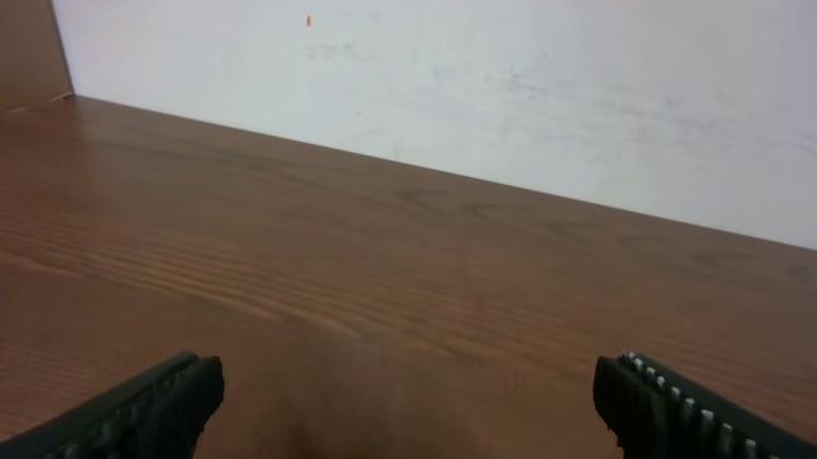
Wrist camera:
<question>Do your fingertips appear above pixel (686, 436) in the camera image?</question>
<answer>yes</answer>
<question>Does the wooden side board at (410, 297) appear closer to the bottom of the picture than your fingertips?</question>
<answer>no</answer>
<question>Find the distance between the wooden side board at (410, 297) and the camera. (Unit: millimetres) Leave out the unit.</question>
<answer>386</answer>
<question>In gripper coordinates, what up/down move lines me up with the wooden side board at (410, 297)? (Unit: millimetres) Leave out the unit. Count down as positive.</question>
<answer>153</answer>
